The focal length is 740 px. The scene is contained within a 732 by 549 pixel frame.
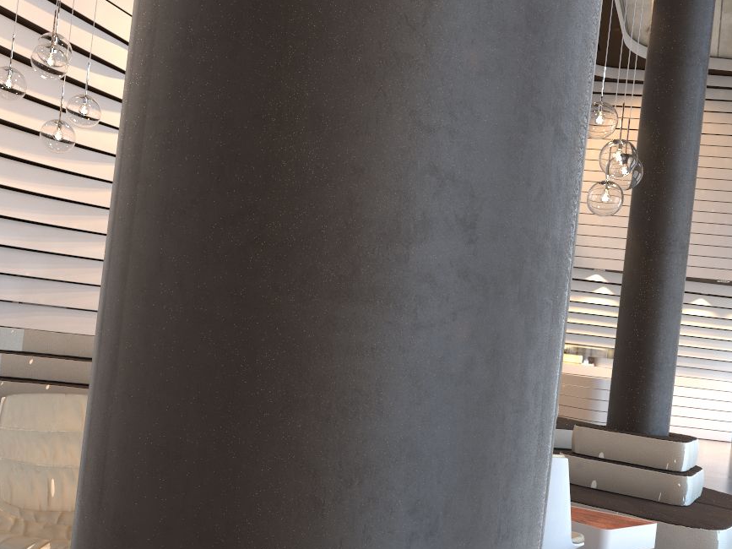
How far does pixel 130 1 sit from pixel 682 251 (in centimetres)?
391

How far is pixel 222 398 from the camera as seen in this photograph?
45cm

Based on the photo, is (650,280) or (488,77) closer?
(488,77)

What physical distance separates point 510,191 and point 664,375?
14.4ft

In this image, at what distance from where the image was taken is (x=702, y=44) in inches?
183

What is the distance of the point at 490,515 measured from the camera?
1.55 feet

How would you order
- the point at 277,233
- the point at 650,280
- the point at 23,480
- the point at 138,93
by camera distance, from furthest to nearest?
the point at 650,280, the point at 23,480, the point at 138,93, the point at 277,233

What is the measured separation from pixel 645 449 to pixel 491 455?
13.7 feet

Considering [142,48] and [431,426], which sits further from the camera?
[142,48]

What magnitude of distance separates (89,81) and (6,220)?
1.06 metres

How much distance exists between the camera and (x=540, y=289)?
1.67ft

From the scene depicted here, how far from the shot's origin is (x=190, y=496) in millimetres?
445

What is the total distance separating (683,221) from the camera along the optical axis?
14.9ft

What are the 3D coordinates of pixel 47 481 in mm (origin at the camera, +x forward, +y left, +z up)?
(2606, 1127, -734)

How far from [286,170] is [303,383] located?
13 cm

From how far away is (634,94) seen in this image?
40.6 ft

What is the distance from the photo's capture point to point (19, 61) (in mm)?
4665

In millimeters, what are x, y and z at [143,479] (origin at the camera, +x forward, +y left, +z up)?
(463, 141, -129)

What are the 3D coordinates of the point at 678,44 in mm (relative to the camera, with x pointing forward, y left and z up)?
(4635, -1907, 1397)

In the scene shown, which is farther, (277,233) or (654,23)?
(654,23)

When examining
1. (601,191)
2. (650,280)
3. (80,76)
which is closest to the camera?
(601,191)

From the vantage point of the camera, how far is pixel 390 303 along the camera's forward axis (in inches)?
17.6

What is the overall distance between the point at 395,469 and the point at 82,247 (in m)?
5.20
